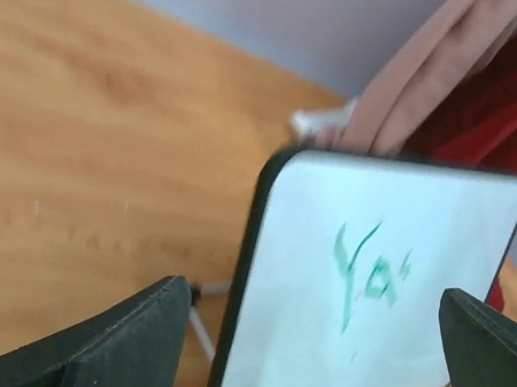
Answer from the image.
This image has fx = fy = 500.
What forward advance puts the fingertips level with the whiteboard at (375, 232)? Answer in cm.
9.0cm
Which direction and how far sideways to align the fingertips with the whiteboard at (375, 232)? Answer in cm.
right: 3.2cm
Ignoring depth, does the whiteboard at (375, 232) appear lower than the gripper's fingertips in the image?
no
